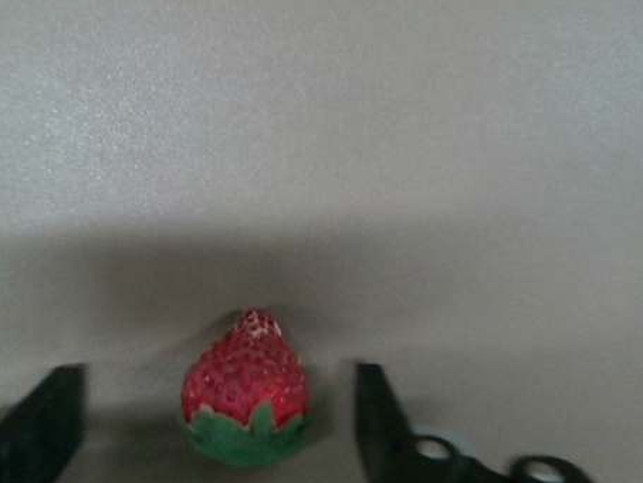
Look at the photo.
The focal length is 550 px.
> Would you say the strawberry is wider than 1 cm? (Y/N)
Y.
